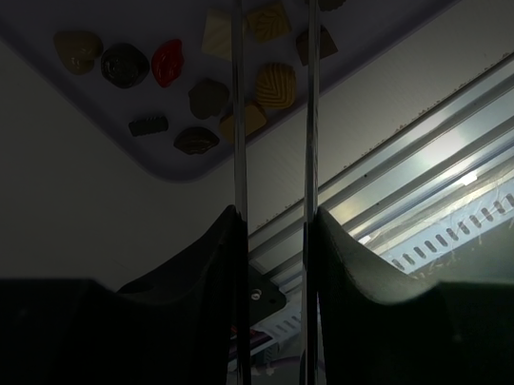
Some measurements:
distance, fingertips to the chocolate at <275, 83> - 4.5 in.
